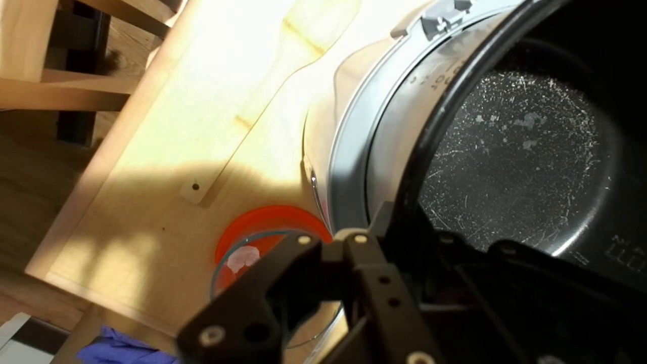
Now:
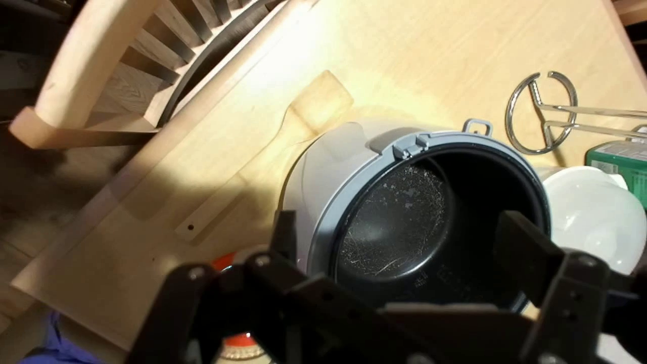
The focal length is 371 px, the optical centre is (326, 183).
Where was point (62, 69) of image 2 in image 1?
out of view
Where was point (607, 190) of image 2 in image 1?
out of view
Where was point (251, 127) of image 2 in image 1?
[242, 57]
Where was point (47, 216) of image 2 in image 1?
hidden
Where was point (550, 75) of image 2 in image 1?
out of view
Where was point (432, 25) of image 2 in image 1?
out of view
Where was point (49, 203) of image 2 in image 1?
hidden
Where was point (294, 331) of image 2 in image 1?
on the gripper
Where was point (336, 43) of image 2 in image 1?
out of view
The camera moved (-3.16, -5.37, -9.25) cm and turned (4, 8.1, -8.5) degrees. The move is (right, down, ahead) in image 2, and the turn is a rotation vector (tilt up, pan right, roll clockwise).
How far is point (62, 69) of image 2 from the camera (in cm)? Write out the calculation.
In image 1: out of view, so can't triangulate
Depth by eye ≈ 34.8 cm
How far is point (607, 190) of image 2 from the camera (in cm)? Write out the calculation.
In image 1: out of view, so can't triangulate
Depth by eye ≈ 52.2 cm
